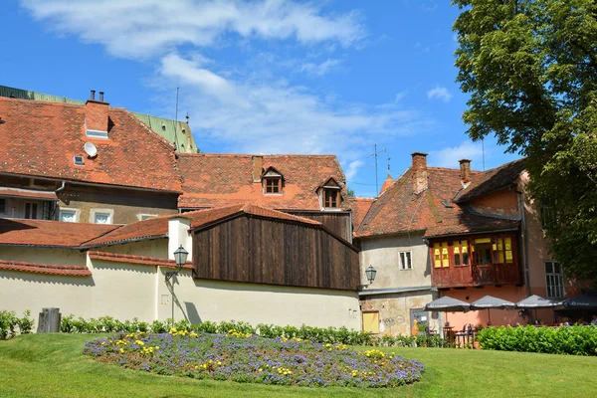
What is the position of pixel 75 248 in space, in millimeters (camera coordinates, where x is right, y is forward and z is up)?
(-8388, 26094, -1850)

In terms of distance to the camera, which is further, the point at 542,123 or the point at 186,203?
the point at 186,203

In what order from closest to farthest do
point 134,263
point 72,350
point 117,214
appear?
1. point 72,350
2. point 134,263
3. point 117,214

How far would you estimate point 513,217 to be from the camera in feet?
120

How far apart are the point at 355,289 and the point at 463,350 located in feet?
32.4

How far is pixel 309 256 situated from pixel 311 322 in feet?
9.87

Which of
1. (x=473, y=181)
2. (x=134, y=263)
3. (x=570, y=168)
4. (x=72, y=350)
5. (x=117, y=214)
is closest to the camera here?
(x=72, y=350)

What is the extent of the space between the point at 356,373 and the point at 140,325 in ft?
26.8

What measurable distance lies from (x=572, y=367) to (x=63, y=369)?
43.3ft

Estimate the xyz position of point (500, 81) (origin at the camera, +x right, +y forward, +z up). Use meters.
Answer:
(8.57, 29.42, 4.99)

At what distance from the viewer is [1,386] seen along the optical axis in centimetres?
1205

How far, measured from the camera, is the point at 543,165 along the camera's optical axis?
28.8 m

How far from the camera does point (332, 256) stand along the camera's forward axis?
3206cm

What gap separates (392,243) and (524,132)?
39.2ft

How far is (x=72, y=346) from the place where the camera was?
16.2 m

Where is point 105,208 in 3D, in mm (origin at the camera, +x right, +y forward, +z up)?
(-9897, 35719, -486)

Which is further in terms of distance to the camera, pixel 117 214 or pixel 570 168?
pixel 117 214

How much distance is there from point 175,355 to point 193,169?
25.7 metres

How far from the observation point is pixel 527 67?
27906mm

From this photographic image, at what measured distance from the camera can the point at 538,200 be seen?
1393 inches

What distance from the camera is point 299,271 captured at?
30328 millimetres

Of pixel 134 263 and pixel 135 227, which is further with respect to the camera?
pixel 135 227

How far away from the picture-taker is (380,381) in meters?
16.0
